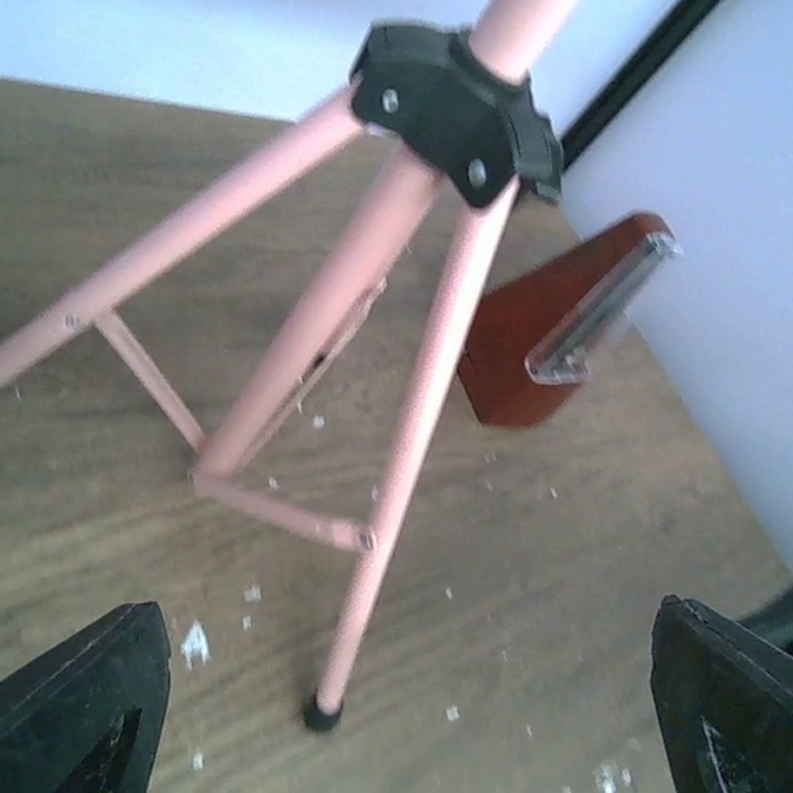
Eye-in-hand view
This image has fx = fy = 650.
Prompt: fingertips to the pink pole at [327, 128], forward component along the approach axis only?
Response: 13.3 centimeters.

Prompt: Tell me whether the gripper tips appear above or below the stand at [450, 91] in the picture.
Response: Below.

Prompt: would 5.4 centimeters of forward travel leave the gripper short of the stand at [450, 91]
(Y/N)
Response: Y.

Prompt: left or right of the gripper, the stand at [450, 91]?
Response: Right.

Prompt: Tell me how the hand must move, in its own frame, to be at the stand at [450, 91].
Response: Right by 1.1 centimeters, up by 7.4 centimeters and forward by 12.2 centimeters.

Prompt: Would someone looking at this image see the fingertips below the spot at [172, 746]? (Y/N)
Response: N.

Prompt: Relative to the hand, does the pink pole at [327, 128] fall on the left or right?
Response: Left.

